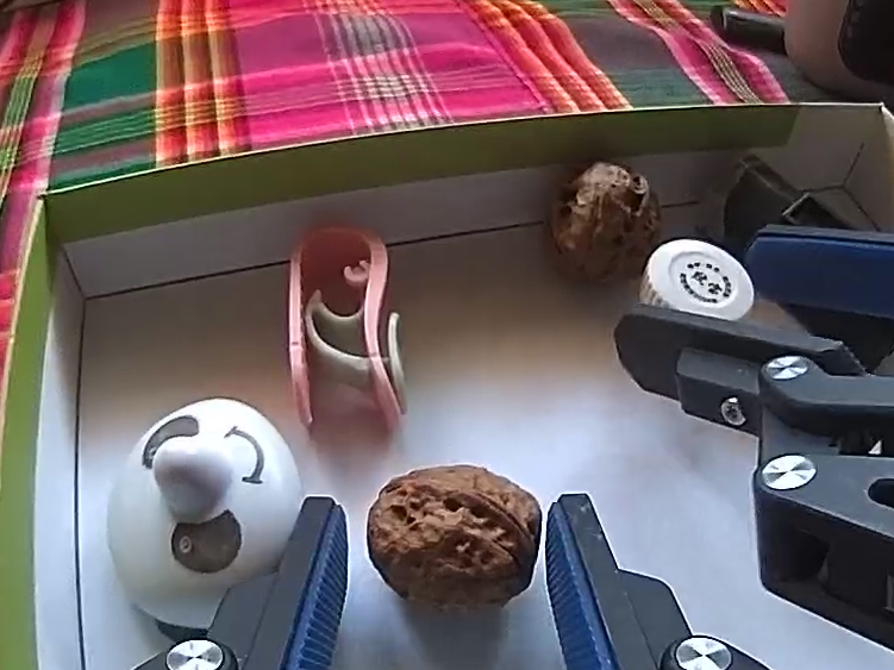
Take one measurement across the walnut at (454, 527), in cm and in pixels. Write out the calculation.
Physical span ≈ 2.5 cm
Edge pixels: (454, 464), (454, 609)
Span in pixels = 609 − 464 = 145 px
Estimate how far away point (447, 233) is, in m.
0.187
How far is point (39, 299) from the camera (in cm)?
13.8
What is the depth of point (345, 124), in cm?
22.4
